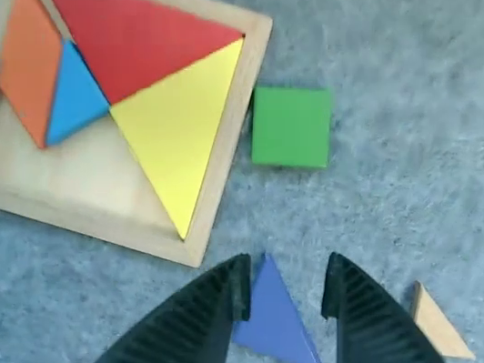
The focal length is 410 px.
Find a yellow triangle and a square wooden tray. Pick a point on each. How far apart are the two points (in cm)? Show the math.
Yellow triangle: pixel (167, 122), depth ≈ 18.8 cm
Square wooden tray: pixel (84, 186), depth ≈ 19.5 cm
Offset across the image ≈ 5.1 cm
Depth offset = 19.5 - 18.8 = 0.7 cm
Straight-line distance = √(offset across the image² + depth offset²) = √(5.1² + 0.7²) = 5.1 cm
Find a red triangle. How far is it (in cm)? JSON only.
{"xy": [135, 40], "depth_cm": 18.4}
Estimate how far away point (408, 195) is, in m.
0.203
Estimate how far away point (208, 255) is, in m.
0.203
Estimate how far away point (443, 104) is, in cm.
20.0
